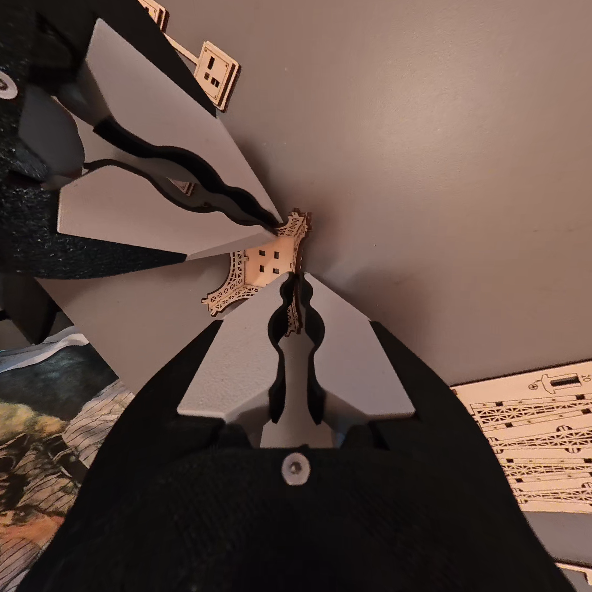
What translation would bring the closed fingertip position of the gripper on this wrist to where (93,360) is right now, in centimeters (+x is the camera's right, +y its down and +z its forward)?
(-26.6, 9.9, 17.3)

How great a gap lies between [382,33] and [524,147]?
83mm

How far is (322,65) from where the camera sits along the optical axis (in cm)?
12.7

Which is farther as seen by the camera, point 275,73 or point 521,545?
point 275,73

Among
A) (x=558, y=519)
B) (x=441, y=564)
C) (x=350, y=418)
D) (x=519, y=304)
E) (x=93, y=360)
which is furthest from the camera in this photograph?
(x=93, y=360)

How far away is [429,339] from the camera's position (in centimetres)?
14.7

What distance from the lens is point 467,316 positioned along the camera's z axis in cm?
13.6

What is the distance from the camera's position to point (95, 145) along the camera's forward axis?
19.9cm

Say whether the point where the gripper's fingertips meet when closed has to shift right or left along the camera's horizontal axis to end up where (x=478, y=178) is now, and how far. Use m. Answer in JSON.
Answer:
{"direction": "right", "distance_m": 0.086}

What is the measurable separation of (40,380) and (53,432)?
64 mm

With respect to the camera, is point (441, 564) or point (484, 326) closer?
point (441, 564)

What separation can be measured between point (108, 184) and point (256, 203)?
61 mm

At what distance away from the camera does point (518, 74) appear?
0.103 m

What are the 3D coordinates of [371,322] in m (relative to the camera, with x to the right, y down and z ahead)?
(0.028, 0.010, 0.094)

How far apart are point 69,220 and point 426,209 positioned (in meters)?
0.148

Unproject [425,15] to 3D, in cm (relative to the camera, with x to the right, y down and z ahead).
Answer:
(5.6, -12.2, 10.8)

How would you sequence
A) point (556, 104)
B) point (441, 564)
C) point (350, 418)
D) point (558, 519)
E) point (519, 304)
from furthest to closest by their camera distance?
1. point (558, 519)
2. point (519, 304)
3. point (556, 104)
4. point (350, 418)
5. point (441, 564)

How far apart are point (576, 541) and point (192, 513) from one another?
0.784ft

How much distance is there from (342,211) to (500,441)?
0.537 feet

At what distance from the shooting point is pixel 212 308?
0.172 metres

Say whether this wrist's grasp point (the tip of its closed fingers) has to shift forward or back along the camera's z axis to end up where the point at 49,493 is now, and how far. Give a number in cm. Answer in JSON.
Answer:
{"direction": "forward", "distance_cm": 10.0}

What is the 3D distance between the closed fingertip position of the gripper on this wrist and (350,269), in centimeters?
3.3

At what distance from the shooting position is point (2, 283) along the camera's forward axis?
1.314 ft

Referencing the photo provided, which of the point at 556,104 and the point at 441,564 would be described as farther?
the point at 556,104

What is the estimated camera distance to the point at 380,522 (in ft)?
0.141

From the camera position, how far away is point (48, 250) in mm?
73

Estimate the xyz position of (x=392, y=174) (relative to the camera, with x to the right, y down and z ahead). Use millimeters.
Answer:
(51, -64, 130)
